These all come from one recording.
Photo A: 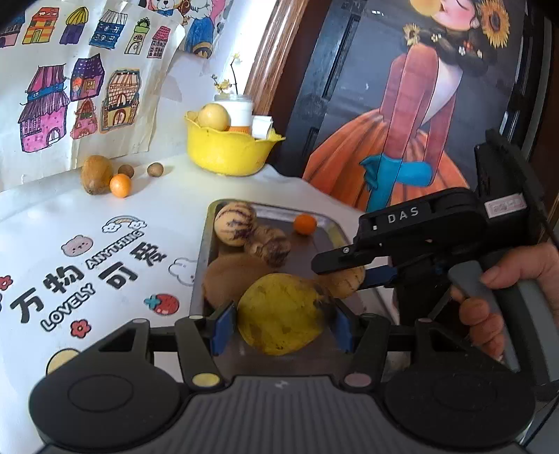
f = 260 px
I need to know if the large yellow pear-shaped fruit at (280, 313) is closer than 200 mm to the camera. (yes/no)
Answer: yes
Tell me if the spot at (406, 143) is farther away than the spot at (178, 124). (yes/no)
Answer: yes
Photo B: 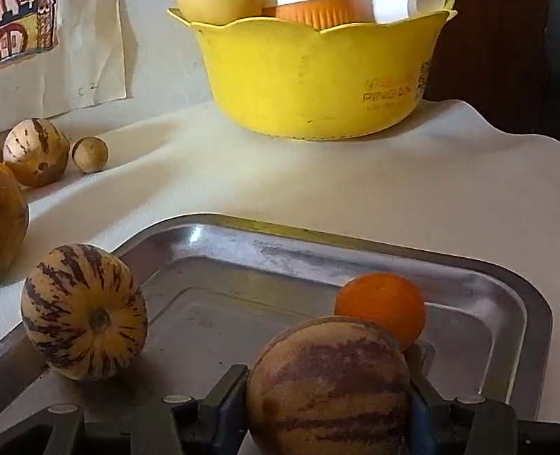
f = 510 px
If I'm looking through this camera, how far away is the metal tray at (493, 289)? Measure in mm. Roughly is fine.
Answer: 200
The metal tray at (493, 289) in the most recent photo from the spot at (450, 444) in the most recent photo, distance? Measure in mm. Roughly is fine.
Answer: 122
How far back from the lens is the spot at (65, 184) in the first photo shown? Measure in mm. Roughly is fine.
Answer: 271
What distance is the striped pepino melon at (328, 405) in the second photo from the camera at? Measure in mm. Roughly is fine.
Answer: 109
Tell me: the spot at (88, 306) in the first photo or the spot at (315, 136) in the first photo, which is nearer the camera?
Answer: spot at (88, 306) in the first photo
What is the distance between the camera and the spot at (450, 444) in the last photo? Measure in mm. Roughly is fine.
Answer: 92
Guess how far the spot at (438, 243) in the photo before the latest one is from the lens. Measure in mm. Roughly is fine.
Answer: 152
